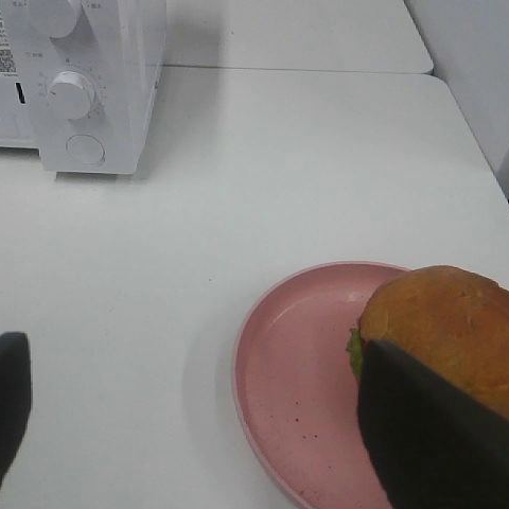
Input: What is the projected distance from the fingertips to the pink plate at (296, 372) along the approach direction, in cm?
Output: 21.8 cm forward.
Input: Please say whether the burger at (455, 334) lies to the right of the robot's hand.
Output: Yes
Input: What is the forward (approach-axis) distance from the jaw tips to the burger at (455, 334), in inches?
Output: 5.9 in from the fingertips.
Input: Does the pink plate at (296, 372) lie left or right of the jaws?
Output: Right, as far as I can tell.
